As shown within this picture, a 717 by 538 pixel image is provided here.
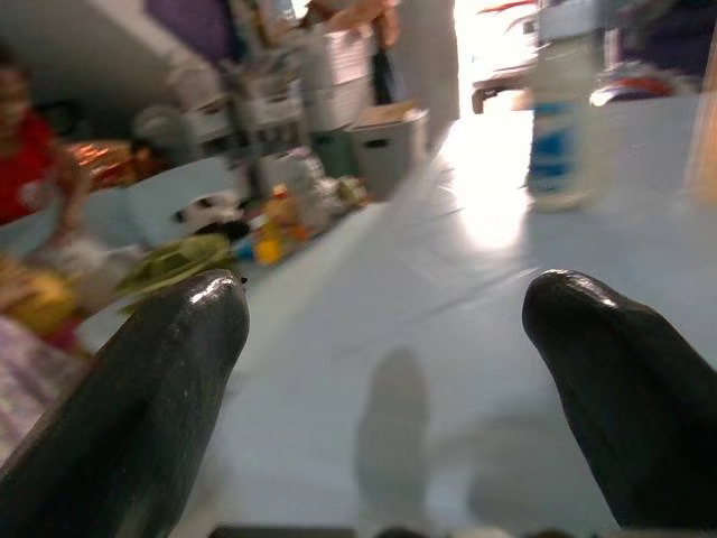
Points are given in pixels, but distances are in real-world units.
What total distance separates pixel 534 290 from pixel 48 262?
122.5cm

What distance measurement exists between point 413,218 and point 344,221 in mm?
777

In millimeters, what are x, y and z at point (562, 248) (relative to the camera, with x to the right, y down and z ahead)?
(135, -13, 306)

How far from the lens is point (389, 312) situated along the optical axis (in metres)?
0.270

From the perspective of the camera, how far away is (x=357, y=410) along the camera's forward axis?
200mm

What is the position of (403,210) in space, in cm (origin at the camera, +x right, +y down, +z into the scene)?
(4.1, -5.5, 43.6)

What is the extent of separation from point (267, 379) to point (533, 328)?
16.3 centimetres

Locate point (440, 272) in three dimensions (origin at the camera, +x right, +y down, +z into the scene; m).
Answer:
(0.053, 0.003, 0.304)

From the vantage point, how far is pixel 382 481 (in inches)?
6.59

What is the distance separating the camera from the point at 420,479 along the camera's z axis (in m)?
0.165

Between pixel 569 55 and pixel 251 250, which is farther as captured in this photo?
pixel 251 250

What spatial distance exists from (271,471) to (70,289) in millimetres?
1005

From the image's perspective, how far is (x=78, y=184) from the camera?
45.69 inches

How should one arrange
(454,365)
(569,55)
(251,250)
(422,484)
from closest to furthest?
1. (422,484)
2. (454,365)
3. (569,55)
4. (251,250)

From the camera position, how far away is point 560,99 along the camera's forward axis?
0.309m

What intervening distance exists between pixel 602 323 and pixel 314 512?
13.1 centimetres

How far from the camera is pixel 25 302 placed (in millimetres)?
893

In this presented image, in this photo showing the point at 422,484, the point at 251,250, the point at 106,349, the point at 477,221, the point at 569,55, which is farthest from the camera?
the point at 251,250

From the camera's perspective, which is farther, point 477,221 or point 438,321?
point 477,221

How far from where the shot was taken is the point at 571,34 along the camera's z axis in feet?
0.983

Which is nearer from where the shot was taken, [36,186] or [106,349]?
[106,349]

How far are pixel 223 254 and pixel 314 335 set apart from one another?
0.784 meters

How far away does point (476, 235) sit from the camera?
34.8cm
